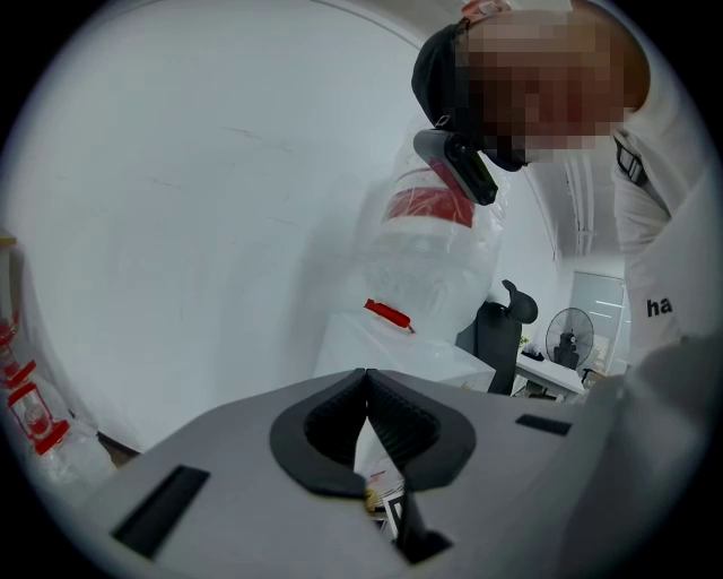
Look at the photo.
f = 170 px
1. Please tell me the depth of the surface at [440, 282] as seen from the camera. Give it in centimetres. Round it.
The depth is 23 centimetres.
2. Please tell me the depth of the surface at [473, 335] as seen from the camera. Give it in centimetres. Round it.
The depth is 61 centimetres.
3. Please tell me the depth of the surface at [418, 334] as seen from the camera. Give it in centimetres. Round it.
The depth is 27 centimetres.
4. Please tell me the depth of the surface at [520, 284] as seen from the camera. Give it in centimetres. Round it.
The depth is 94 centimetres.
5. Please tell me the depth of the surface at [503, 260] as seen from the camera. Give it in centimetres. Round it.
The depth is 77 centimetres.
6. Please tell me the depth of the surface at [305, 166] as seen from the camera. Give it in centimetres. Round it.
The depth is 33 centimetres.
